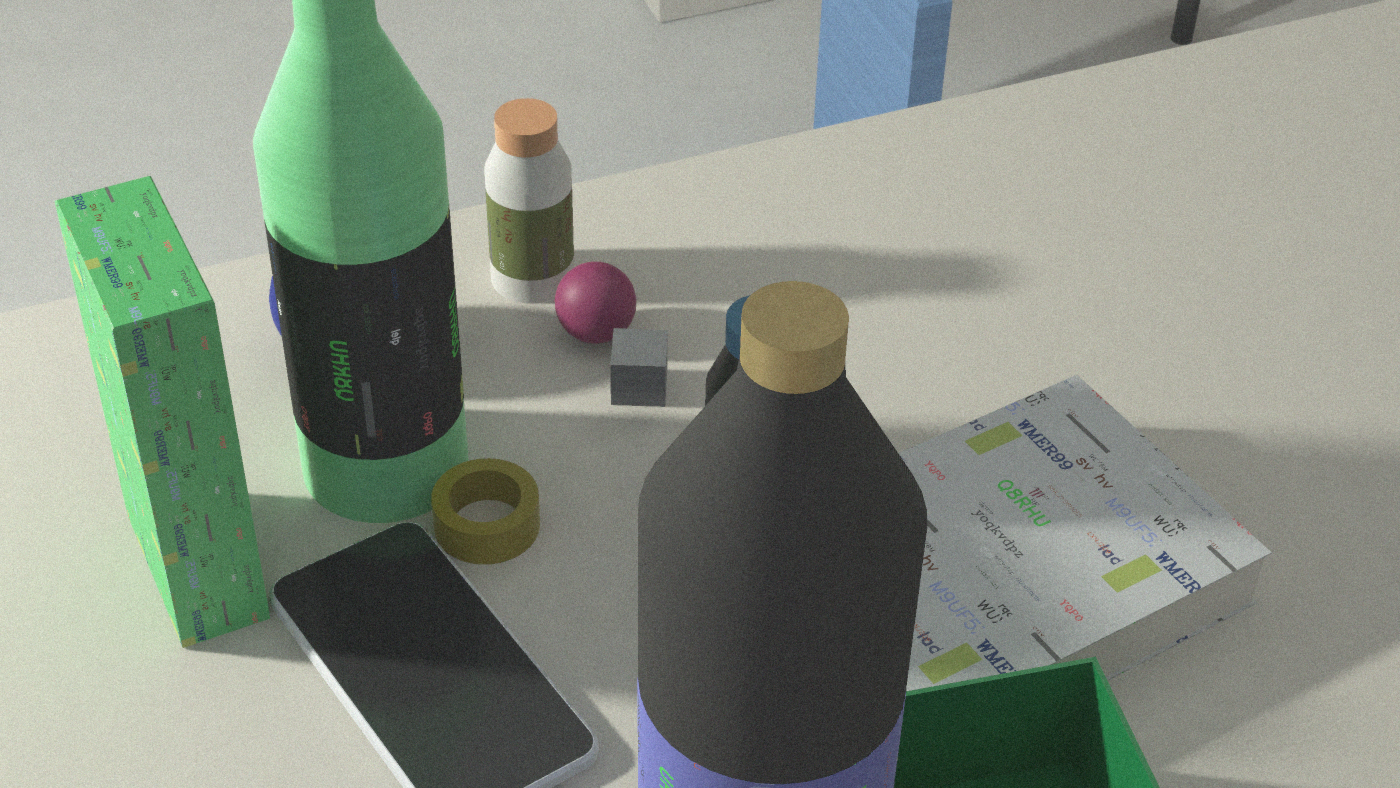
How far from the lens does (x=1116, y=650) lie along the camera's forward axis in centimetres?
90.2

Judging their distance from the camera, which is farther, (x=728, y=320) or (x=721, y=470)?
(x=728, y=320)

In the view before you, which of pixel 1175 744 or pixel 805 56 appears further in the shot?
pixel 805 56

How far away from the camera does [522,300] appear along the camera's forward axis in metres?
1.081

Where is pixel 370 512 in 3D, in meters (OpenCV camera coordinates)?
(-0.147, 0.053, 0.965)

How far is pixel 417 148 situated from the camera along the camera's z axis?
0.853 m

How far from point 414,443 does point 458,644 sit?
9.4 cm

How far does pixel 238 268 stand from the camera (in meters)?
1.098

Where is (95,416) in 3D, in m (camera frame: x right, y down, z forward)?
(-0.284, 0.011, 1.017)

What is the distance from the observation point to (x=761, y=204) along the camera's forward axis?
3.756 feet

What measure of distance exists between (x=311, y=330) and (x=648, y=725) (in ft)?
0.917

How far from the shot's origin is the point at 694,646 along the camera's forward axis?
0.646m

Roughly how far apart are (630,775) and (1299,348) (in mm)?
418

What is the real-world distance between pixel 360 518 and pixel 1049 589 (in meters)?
0.306

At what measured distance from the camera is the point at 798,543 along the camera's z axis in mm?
619

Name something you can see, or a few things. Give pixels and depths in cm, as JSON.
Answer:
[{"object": "phone", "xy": [431, 667], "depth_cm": 89.9}]

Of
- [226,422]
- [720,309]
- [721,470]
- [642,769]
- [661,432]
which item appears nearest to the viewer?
[721,470]

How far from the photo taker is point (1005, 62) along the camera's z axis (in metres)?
2.768
